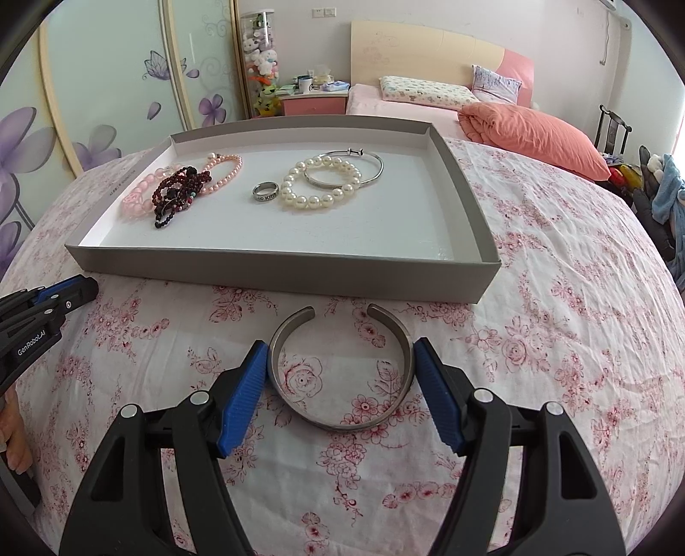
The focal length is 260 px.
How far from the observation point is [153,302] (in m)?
0.142

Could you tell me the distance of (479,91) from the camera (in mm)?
1392

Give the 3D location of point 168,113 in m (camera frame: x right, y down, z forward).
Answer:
(-0.941, -0.889, 0.992)

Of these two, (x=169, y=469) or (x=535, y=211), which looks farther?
(x=535, y=211)

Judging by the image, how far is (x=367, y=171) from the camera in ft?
0.741

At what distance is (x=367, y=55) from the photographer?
4.638 feet

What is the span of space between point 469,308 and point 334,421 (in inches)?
3.77

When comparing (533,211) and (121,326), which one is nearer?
(121,326)

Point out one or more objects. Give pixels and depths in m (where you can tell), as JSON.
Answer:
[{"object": "open silver metal cuff bangle", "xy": [343, 372]}, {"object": "shallow grey cardboard tray", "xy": [278, 267], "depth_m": 0.125}]

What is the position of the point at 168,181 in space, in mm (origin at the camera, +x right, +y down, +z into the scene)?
(-170, -94, 205)

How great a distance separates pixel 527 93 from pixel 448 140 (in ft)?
7.119

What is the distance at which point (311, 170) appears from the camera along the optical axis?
0.747 feet

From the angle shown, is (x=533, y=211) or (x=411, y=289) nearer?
(x=411, y=289)

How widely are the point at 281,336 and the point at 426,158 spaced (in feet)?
0.725

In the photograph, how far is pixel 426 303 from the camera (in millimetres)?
142

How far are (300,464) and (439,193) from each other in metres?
0.211

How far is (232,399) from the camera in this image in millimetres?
76

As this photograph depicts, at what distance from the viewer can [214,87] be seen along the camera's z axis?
1292 millimetres
